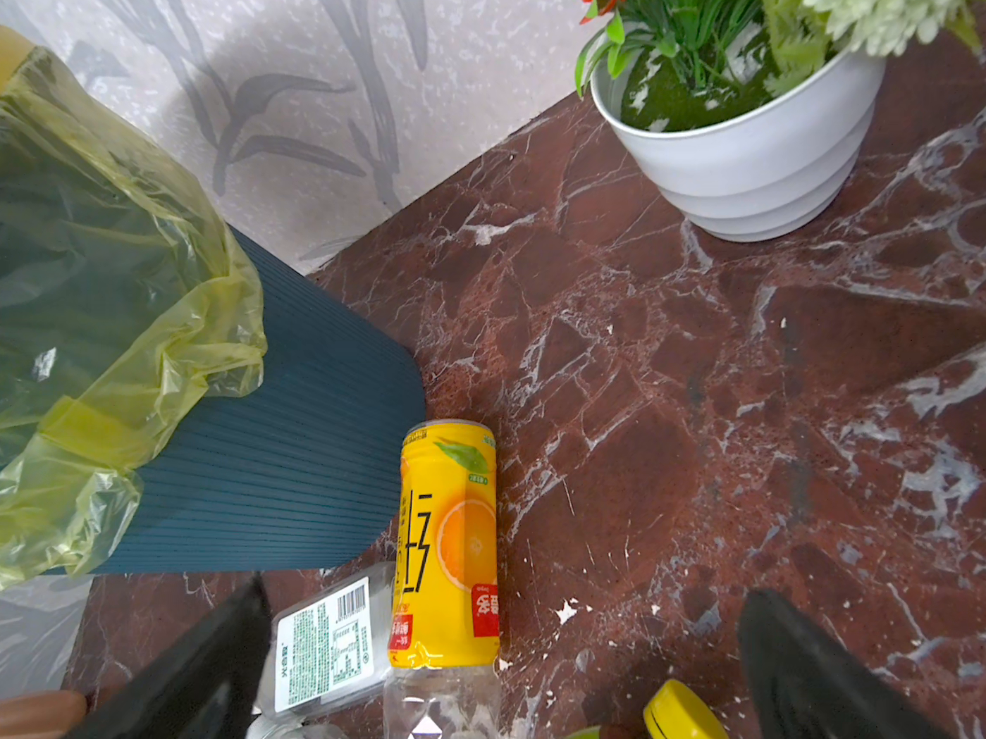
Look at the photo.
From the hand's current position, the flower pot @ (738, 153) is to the right.
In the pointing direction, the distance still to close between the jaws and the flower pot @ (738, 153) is 15.7 centimetres.
